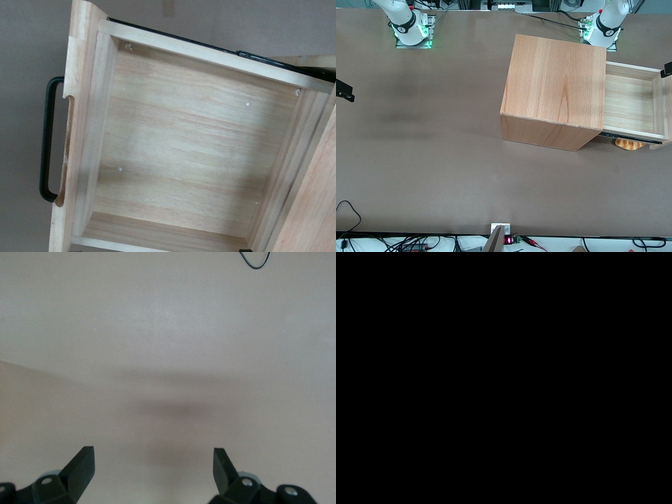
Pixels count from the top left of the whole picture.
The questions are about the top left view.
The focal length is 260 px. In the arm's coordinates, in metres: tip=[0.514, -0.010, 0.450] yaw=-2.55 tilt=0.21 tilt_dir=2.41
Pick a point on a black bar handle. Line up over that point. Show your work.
Black bar handle: pixel (45, 148)
Spot straight below the gripper: (160, 134)
Offset right in the image: about -0.146 m
Offset up in the image: about 0.000 m
Image right, in the arm's axes = (cos(yaw), sin(yaw)) = (cos(-2.55), sin(-2.55)) = (-0.830, -0.558)
Image up, in the arm's axes = (-sin(yaw), cos(yaw)) = (0.558, -0.830)
Move = offset right * image right + offset up * image up = -0.146 * (-0.830, -0.558) + 0.000 * (0.558, -0.830) = (0.121, 0.081) m
Goal = tip + move = (0.514, -0.010) + (0.121, 0.081) = (0.635, 0.071) m
Distance to move = sqrt(0.121^2 + 0.081^2) = 0.146 m
Lined up before the move (within 0.02 m)? 0.146 >= 0.02, so no
